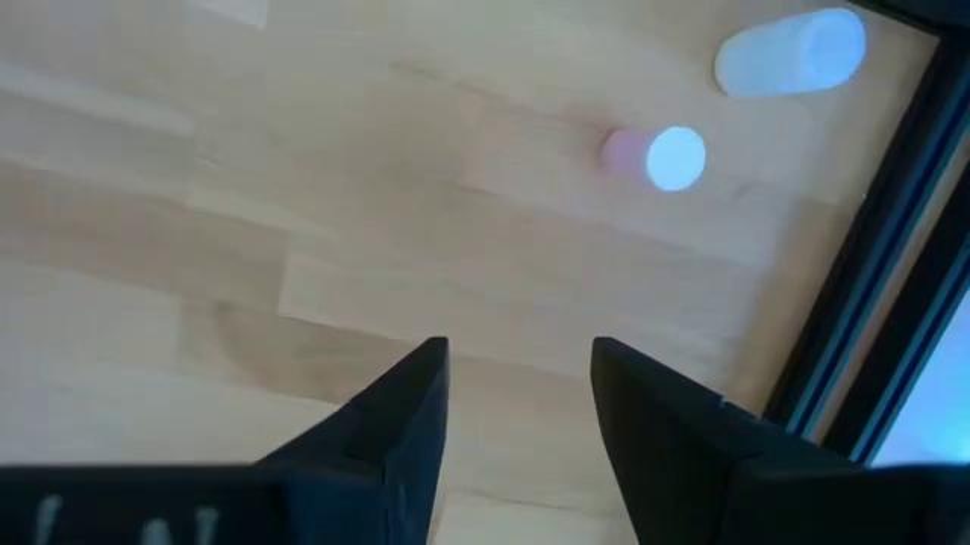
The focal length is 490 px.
- Give me the in-plane correction for aiming the gripper at the pink medicine bottle at 669,159.
- Right 7.0 centimetres / up 2.5 centimetres.
- How far past the fingertips, in the pointing direction, is the pink medicine bottle at 669,159?
- About 12.0 centimetres.
